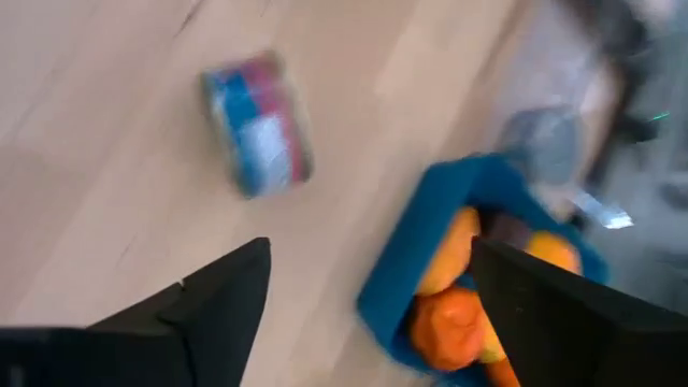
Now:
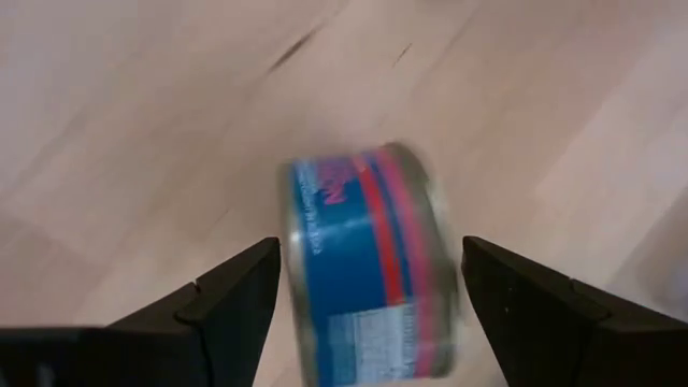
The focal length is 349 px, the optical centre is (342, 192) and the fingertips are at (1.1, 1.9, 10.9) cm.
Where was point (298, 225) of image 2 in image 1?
[219, 95]
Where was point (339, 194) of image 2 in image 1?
[236, 80]
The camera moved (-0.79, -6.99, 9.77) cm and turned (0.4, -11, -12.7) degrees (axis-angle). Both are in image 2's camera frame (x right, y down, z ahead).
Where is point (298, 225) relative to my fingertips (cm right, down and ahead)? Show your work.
Same point in image 1: (219, 95)
Lens distortion: small
With the camera's turn undone = (219, 95) rotated by (-0.4, 11, 12.7) degrees = (313, 85)
Shift in y = 85 - 225 = -140 px
Pixels from centre = 85 - 192 = -107 px
Depth = (focal length · move down - pixels from centre · move ahead) / shift = (349 · (-6.99) - (-107) · 9.77) / (-140) = (-2439.51 - (-1045.39)) / (-140) = -1394.12 / (-140) = 10.0 cm
Right of the camera = (x - centre x) · depth / focal length = (298 - 342) · 10.0 / 349 = -1.3 cm
Down from the camera = (y - centre y) · depth / focal length = (225 - 192) · 10.0 / 349 = 0.9 cm
From the fingertips = (right, down, depth) - fingertips = (-1.3, 0.9, 10.0) - (1.1, 1.9, 10.9) = (-2.4, -1.0, -0.9) cm
Between the fingers? maybe
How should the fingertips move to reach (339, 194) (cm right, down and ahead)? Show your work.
Same point in image 1: (236, 80)
Lens distortion: small
With the camera's turn undone = (236, 80) rotated by (-0.4, 11, 12.7) degrees = (331, 74)
Shift in y = 74 - 194 = -120 px
Pixels from centre = 74 - 192 = -118 px
Depth = (focal length · move down - pixels from centre · move ahead) / shift = (349 · (-6.99) - (-118) · 9.77) / (-120) = (-2439.51 - (-1152.86)) / (-120) = -1286.65 / (-120) = 10.7 cm
Right of the camera = (x - centre x) · depth / focal length = (339 - 342) · 10.7 / 349 = -0.1 cm
Down from the camera = (y - centre y) · depth / focal length = (194 - 192) · 10.7 / 349 = 0.1 cm
From the fingertips = (right, down, depth) - fingertips = (-0.1, 0.1, 10.7) - (1.1, 1.9, 10.9) = (-1.2, -1.8, -0.2) cm
Between the fingers? maybe
